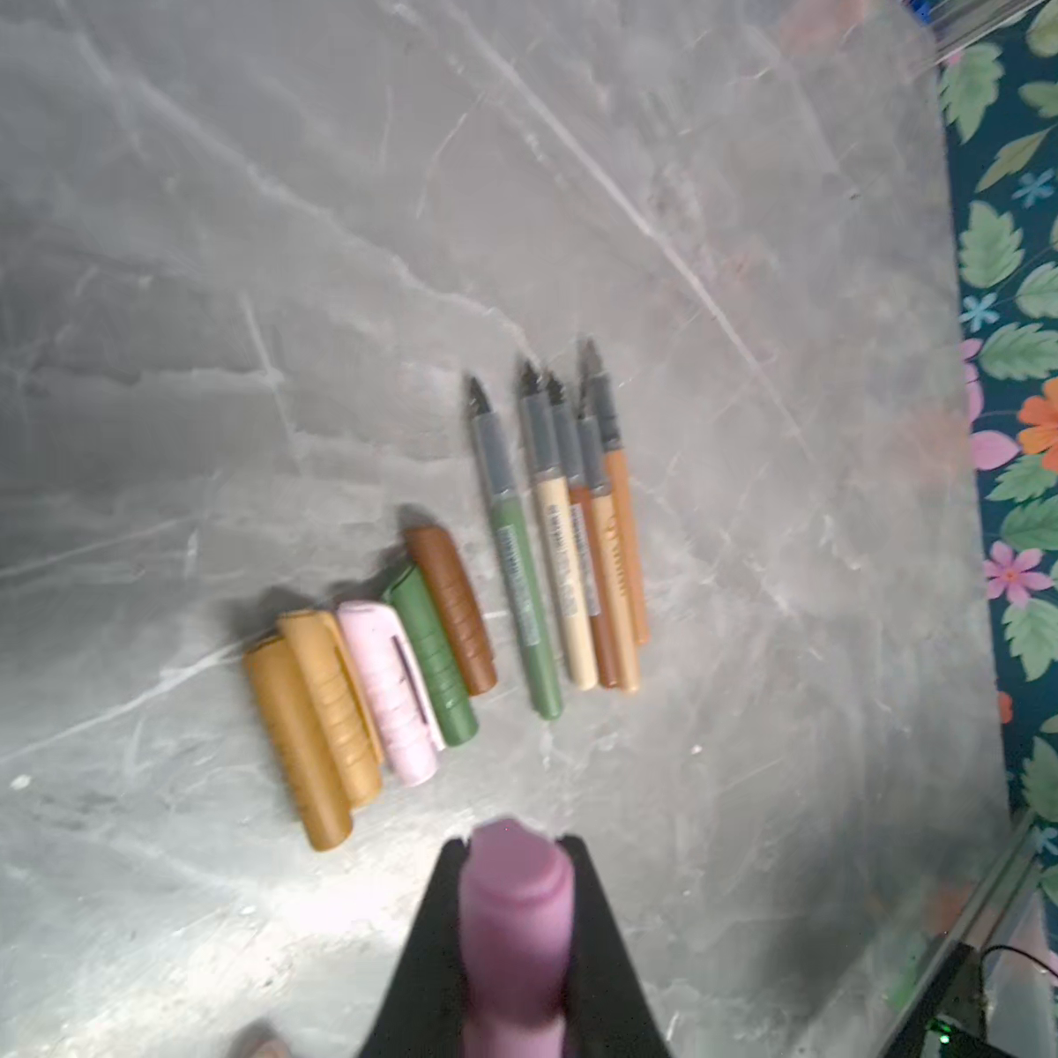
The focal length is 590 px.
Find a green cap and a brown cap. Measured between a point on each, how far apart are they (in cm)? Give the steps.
Green cap: pixel (409, 597), depth ≈ 18.7 cm
Brown cap: pixel (433, 548), depth ≈ 19.3 cm
Difference in the image plane ≈ 1.6 cm
Depth difference = 19.3 - 18.7 = 0.6 cm
Straight-line distance = sqrt(difference in the image plane^2 + depth difference^2) = sqrt(1.6^2 + 0.6^2) = 1.7 cm
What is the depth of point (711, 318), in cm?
31.2
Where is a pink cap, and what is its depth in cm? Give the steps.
Position in the image: (515, 875)
Edge pixels: (458, 938), (570, 938)
Size in the image = 570 - 458 = 112 px
Physical size ≈ 1.3 cm
Depth = focal length * physical size / size in the image = 590 * 1.3 / 112 = 6.8 cm
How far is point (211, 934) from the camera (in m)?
0.16
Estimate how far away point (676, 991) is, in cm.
27.2
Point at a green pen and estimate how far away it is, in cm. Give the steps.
Position in the image: (486, 424)
Edge pixels: (481, 385), (549, 720)
Size in the image = sqrt((549 - 481)^2 + (720 - 385)^2) = 342 px
Physical size ≈ 12.0 cm
Depth = focal length * physical size / size in the image = 590 * 12.0 / 342 = 20.7 cm
